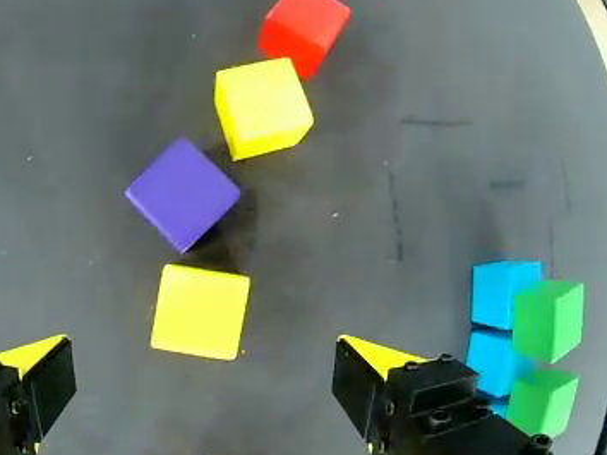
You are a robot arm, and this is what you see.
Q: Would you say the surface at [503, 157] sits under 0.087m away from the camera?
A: nope
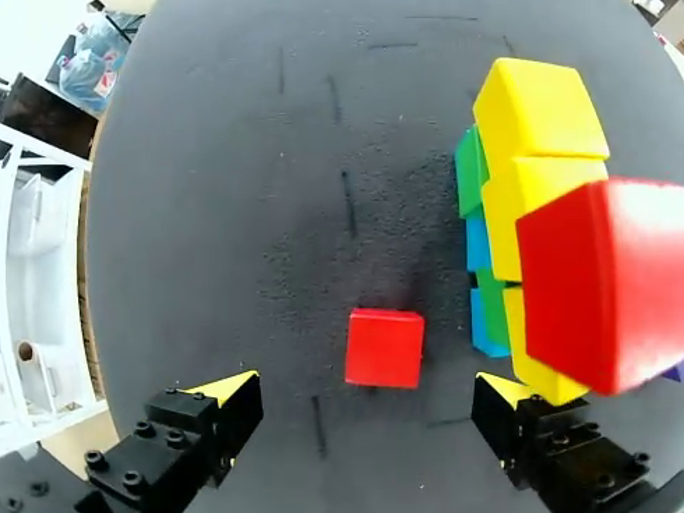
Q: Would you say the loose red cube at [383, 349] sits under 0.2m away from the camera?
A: yep
